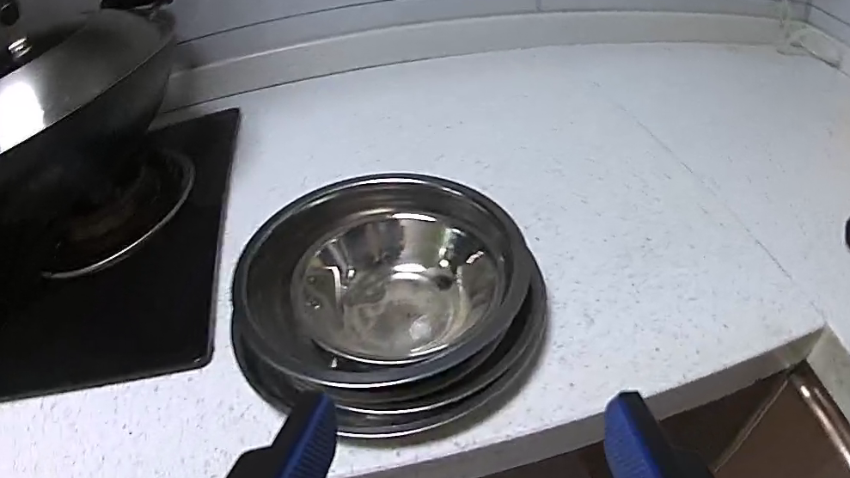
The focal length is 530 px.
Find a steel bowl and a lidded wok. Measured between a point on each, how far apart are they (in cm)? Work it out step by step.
Steel bowl: at (394, 284), depth ≈ 35.7 cm
Lidded wok: at (42, 112), depth ≈ 28.1 cm
Gap in the image plane ≈ 29.2 cm
Depth gap = 35.7 − 28.1 = 7.6 cm
Total distance = √(gap in the image plane² + depth gap²) = √(29.2² + 7.6²) = 30.2 cm
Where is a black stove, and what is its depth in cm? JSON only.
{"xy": [51, 318], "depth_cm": 34.1}
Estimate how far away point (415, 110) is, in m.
0.577
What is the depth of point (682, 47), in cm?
75.6
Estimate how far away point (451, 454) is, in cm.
28.2
